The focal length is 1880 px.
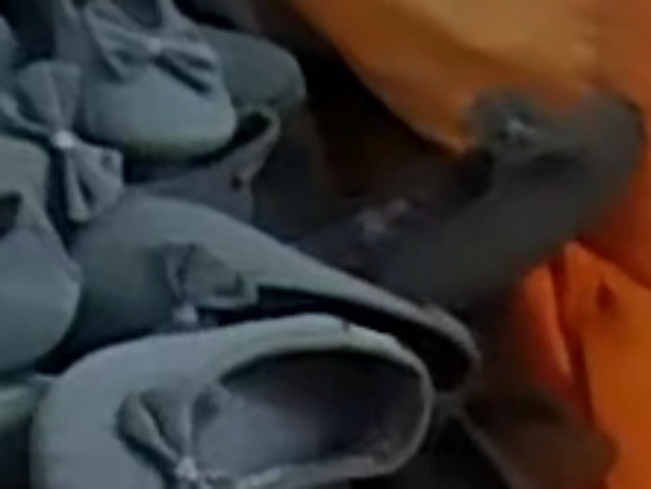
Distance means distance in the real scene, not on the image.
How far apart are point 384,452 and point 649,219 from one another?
244mm

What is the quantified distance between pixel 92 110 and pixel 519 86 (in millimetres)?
322

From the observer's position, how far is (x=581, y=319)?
1.22 metres

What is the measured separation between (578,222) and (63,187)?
32.2 cm

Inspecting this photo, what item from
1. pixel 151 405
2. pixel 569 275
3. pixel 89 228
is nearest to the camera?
pixel 151 405

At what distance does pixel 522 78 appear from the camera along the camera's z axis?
3.890 feet

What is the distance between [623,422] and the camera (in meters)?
1.18

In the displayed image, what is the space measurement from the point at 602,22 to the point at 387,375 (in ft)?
1.00

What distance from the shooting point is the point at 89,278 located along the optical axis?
90.2 centimetres

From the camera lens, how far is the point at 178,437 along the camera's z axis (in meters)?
0.80

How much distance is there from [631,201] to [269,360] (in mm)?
290

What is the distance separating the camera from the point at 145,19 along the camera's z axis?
1.04 m

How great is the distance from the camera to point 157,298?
36.54 inches

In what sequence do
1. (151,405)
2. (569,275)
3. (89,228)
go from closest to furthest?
(151,405) < (89,228) < (569,275)

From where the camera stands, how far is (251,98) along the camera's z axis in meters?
1.07

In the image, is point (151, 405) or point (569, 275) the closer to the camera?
point (151, 405)

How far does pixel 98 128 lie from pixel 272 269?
0.383 ft

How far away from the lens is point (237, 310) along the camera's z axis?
37.32 inches

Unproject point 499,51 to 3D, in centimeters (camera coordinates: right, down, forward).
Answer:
(10.4, -11.7, 118.2)

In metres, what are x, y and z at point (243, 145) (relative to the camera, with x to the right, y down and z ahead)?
(-0.046, -0.055, 1.048)

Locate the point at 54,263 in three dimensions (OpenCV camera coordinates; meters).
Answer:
(-0.125, 0.008, 0.863)

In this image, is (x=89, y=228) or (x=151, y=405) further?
(x=89, y=228)
